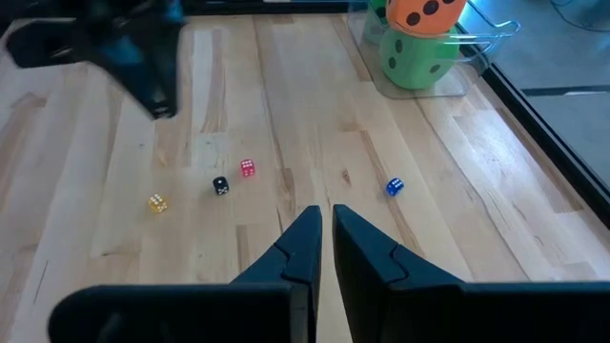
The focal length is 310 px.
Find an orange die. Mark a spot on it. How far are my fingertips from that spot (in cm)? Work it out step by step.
Where the fingertips would meet: pixel (333, 223), depth ~ 10.9 cm
Orange die: pixel (424, 17), depth ~ 36.8 cm
Forward = object depth - fingertip depth = 36.8 - 10.9 = 25.9 cm
Right of the fingertips ~ 13.4 cm
Down from the fingertips ~ -20.1 cm
Total distance = sqrt(forward**2 + right**2 + down**2) = sqrt(25.9**2 + 13.4**2 + (-20.1)**2) = 35.4 cm
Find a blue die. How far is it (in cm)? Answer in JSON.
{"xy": [395, 186], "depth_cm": 34.0}
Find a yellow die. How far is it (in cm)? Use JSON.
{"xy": [157, 204], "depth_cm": 31.1}
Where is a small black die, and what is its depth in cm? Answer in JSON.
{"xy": [221, 185], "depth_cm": 32.3}
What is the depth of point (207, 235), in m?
0.301
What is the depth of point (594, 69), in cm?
216.0
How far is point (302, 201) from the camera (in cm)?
33.3
